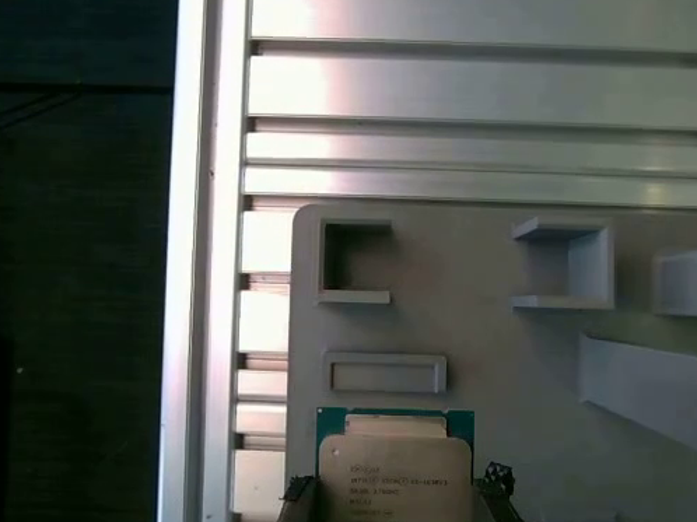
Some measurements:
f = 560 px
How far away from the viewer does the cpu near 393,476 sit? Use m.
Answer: About 0.151 m.
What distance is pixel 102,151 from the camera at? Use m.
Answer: About 1.156 m.
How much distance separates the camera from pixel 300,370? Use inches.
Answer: About 10.6 in.
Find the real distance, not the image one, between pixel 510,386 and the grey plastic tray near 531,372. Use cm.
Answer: About 1.2 cm.
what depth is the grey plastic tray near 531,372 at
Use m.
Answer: About 0.265 m.
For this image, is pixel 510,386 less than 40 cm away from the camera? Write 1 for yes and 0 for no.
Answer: 1
